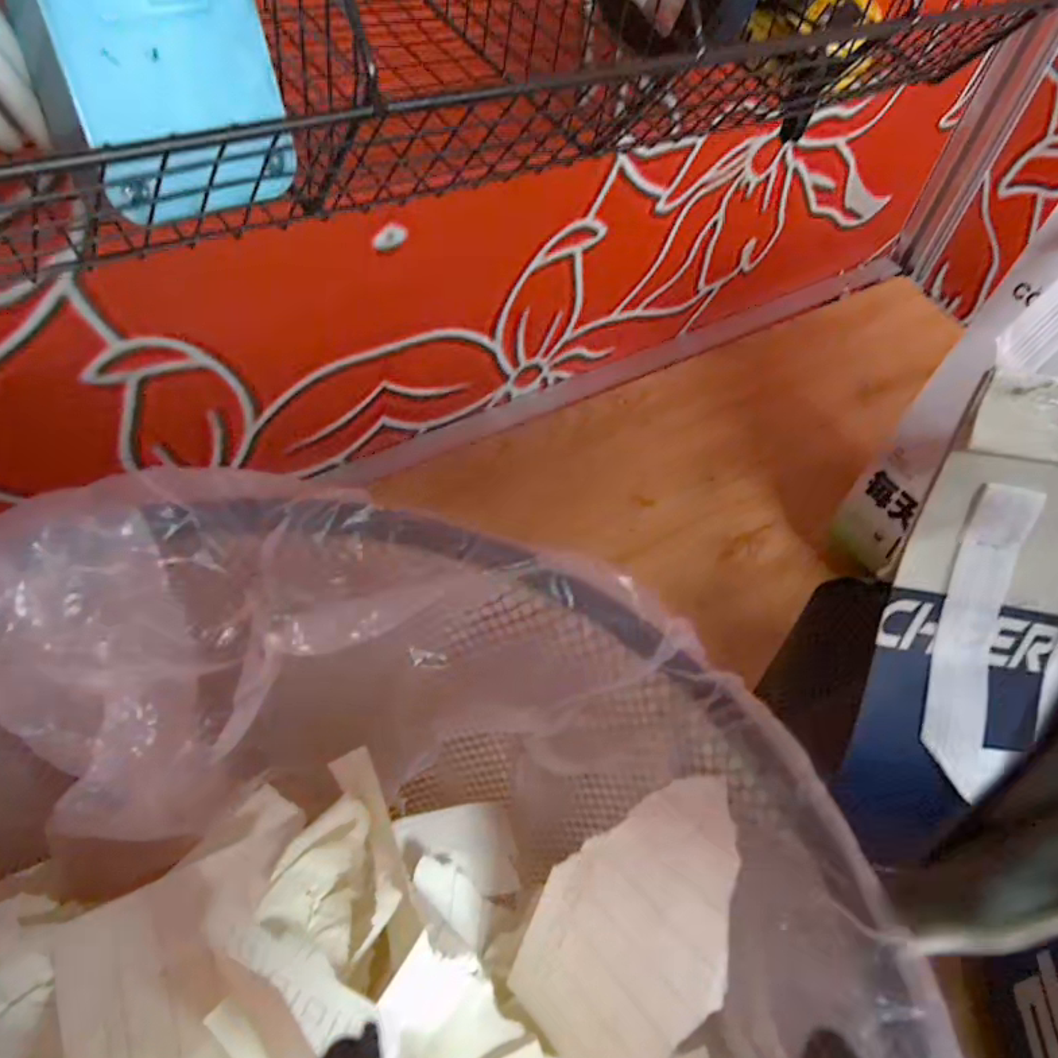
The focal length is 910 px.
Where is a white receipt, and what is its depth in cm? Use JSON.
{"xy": [621, 952], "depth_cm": 20.4}
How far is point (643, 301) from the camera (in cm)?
67.6
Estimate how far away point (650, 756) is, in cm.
20.3
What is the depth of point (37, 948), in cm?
20.3
